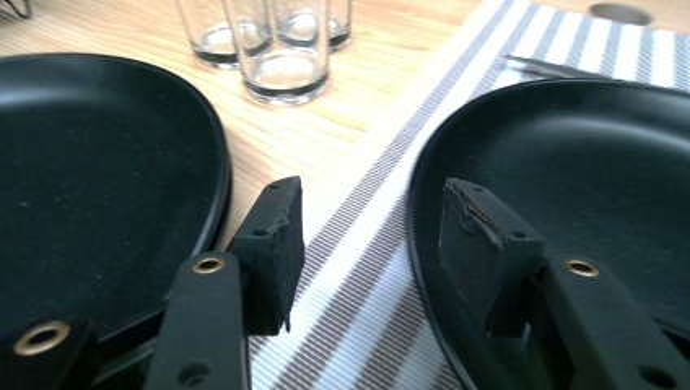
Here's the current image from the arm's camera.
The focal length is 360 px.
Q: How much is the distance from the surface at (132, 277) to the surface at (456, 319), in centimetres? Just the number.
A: 11.0
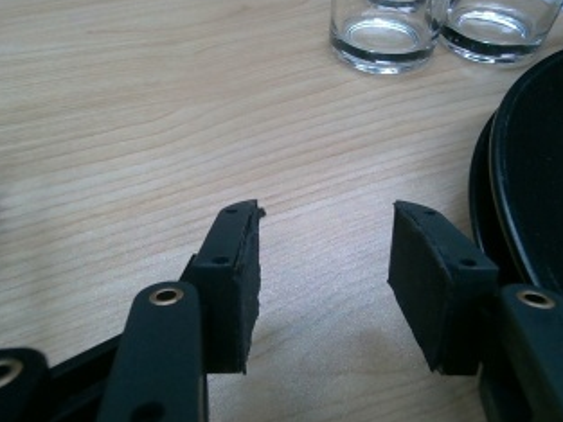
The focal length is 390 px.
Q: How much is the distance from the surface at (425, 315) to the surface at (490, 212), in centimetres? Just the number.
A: 4.7
